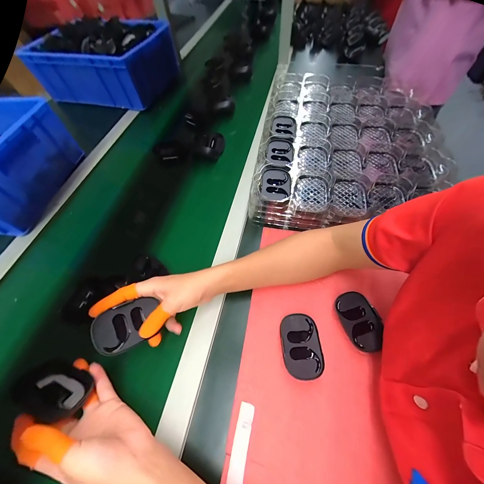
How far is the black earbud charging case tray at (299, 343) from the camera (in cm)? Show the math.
Edge pixels: (294, 313), (308, 380)
Real span ≈ 10.4 cm
Span in the image = sqrt((308 - 294)^2 + (380 - 313)^2) = 68 px
Focal length ≈ 220 px
Distance = focal length * real span / span in the image = 220 * 10.4 / 68 = 33.6 cm
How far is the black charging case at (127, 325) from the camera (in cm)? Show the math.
Edge pixels: (90, 333), (159, 304)
Real span ≈ 10.6 cm
Span in the image = sqrt((159 - 90)^2 + (333 - 304)^2) = 75 px
Distance = focal length * real span / span in the image = 220 * 10.6 / 75 = 31.1 cm
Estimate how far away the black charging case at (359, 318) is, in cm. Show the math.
Edge pixels: (344, 293), (378, 351)
Real span ≈ 10.8 cm
Span in the image = sqrt((378 - 344)^2 + (351 - 293)^2) = 67 px
Distance = focal length * real span / span in the image = 220 * 10.8 / 67 = 35.5 cm
